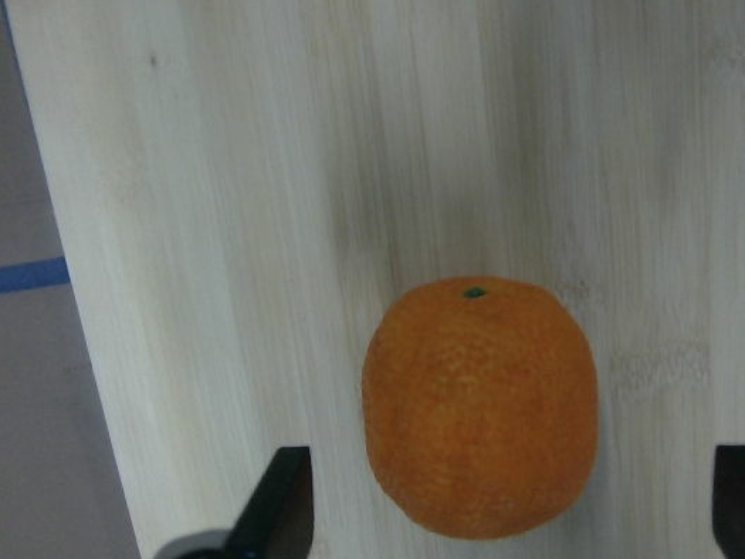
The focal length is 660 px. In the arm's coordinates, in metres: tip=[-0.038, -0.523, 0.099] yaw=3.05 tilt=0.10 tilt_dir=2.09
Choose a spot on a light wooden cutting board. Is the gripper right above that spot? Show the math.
Light wooden cutting board: pixel (284, 142)
Going straight down, the gripper lands at: (500, 430)
Offset right in the image ≈ -0.065 m
Offset up in the image ≈ 0.074 m
Image right, in the arm's axes = (cos(yaw), sin(yaw)) = (cos(3.05), sin(3.05)) = (-0.996, 0.091)
Image up, in the arm's axes = (-sin(yaw), cos(yaw)) = (-0.091, -0.996)
Move = offset right × image right + offset up × image up = -0.065 × (-0.996, 0.091) + 0.074 × (-0.091, -0.996) = (0.058, -0.080) m
Goal = tip + move = (-0.038, -0.523) + (0.058, -0.080) = (0.020, -0.603) m
Distance to move = √(0.058² + (-0.080)²) = 0.099 m
Lined up (within 0.02 m)? 0.099 ≥ 0.02, so no
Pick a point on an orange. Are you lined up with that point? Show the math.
Orange: pixel (478, 380)
Going straight down, the gripper lands at: (500, 430)
Offset right in the image ≈ -0.005 m
Offset up in the image ≈ 0.013 m
Image right, in the arm's axes = (cos(yaw), sin(yaw)) = (cos(3.05), sin(3.05)) = (-0.996, 0.091)
Image up, in the arm's axes = (-sin(yaw), cos(yaw)) = (-0.091, -0.996)
Move = offset right × image right + offset up × image up = -0.005 × (-0.996, 0.091) + 0.013 × (-0.091, -0.996) = (0.004, -0.013) m
Goal = tip + move = (-0.038, -0.523) + (0.004, -0.013) = (-0.034, -0.536) m
Distance to move = √(0.004² + (-0.013)²) = 0.014 m
Lined up (within 0.02 m)? 0.014 < 0.02, so yes
